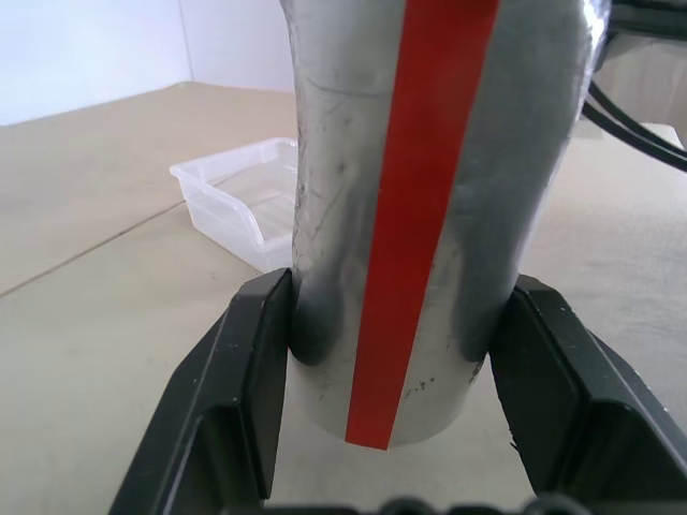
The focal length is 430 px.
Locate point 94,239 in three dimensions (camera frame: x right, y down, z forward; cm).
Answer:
(-17.4, -1.3, 29.2)

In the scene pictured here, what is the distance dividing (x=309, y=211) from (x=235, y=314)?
22 mm

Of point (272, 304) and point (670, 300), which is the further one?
point (670, 300)

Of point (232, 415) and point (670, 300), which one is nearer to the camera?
point (232, 415)

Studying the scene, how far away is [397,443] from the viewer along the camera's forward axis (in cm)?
9.5

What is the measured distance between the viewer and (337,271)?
0.237 feet

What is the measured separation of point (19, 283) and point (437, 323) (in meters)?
0.272

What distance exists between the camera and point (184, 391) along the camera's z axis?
0.063 m

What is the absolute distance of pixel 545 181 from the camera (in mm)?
65

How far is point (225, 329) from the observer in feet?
0.231

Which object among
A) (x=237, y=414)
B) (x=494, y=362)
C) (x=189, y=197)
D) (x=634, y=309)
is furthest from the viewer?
(x=189, y=197)

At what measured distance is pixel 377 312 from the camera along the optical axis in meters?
0.074

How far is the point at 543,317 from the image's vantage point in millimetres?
72

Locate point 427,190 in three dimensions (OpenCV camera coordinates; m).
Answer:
(0.012, -0.010, 0.062)

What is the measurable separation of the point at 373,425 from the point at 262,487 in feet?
0.097

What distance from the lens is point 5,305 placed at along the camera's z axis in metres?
0.234

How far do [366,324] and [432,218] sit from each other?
0.076 ft

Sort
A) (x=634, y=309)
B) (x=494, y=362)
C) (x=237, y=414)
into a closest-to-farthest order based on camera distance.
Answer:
(x=237, y=414) → (x=494, y=362) → (x=634, y=309)

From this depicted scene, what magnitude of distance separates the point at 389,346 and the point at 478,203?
0.101ft

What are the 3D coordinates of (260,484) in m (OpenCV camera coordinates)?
(-0.014, 0.037, 0.068)

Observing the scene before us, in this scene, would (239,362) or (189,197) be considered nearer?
(239,362)

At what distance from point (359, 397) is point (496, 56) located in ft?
0.215

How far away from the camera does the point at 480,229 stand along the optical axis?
65mm
